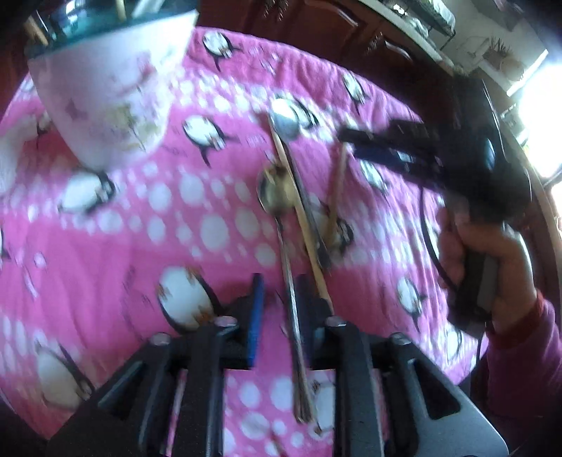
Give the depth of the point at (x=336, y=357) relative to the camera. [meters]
0.067 meters

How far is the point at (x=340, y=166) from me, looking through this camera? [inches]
8.4 inches

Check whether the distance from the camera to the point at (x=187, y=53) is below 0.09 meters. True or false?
False

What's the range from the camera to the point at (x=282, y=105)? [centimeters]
22.0 centimeters

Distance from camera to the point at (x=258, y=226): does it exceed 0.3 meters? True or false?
False

